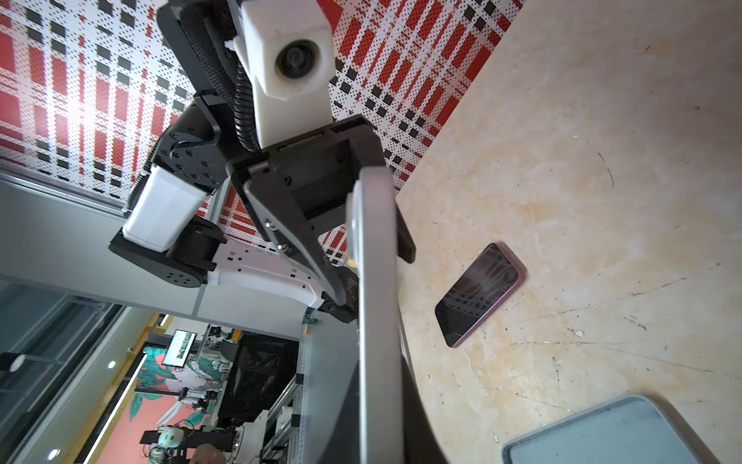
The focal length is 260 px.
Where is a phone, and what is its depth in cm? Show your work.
Location: (493, 277)
Endpoints: (441, 328), (513, 256)
Apparent span = √((513 - 441)² + (328 - 256)²) = 102 px
Real span ≈ 14.8 cm
Distance from the camera = focal length × real span / apparent span = 260 × 14.8 / 102 = 37.7 cm
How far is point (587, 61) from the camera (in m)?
0.349
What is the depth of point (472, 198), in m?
0.451
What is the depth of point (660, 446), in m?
0.188
